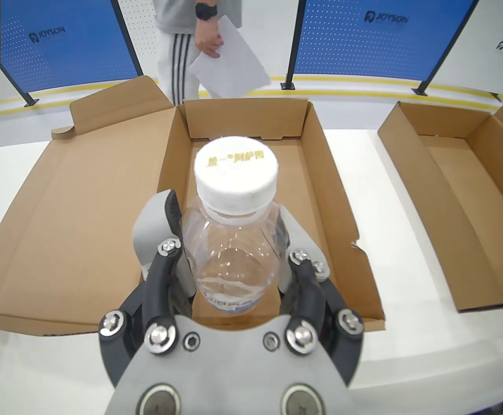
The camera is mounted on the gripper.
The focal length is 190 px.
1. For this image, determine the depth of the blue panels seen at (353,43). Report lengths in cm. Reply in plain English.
The blue panels seen at (353,43) lies at roughly 161.1 centimeters from the camera.
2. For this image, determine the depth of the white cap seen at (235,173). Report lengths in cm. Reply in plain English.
The white cap seen at (235,173) lies at roughly 8.1 centimeters from the camera.
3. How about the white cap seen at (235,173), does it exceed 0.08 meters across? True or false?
False.
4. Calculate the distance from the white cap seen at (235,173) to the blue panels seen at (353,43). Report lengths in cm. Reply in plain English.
The white cap seen at (235,173) and the blue panels seen at (353,43) are 240.6 centimeters apart.
